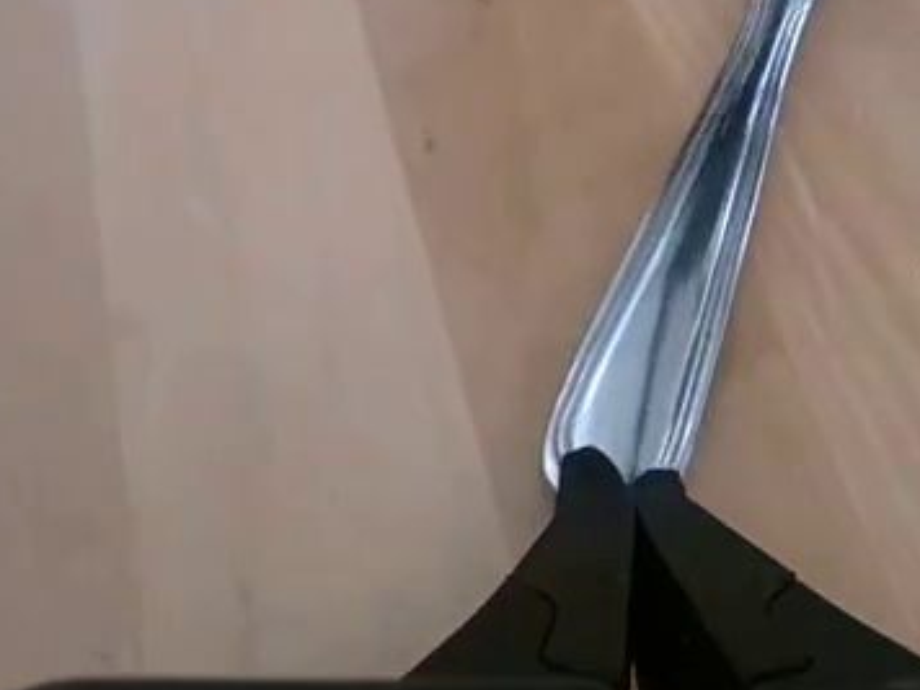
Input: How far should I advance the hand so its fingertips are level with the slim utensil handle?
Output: 0.4 in forward.
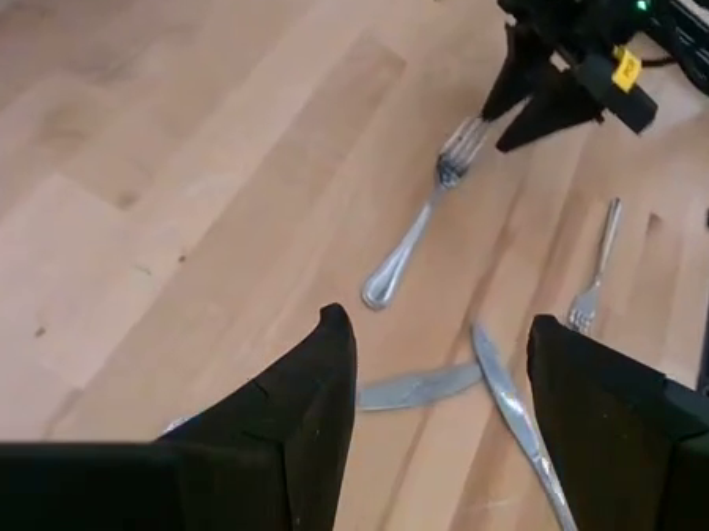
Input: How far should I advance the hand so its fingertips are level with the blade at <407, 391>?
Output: 8.1 in forward.
